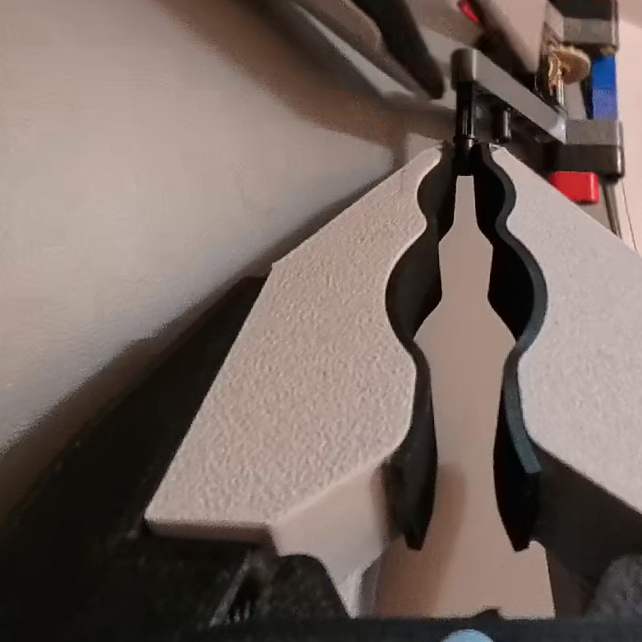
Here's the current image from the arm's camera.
**Question:** how far is the spot at pixel (431, 164) from the spot at pixel (158, 201) in real life
A rough figure will do.
**Answer:** 5 centimeters

**Question:** From where this photo was taken, how far away is the spot at pixel (413, 490)?
[A] 27 centimeters
[B] 15 centimeters
[C] 8 centimeters
[D] 50 centimeters
**Answer:** C

**Question:** what depth is the spot at pixel (571, 69) at
[A] 8 centimeters
[B] 4 centimeters
[C] 15 centimeters
[D] 2 centimeters
**Answer:** C

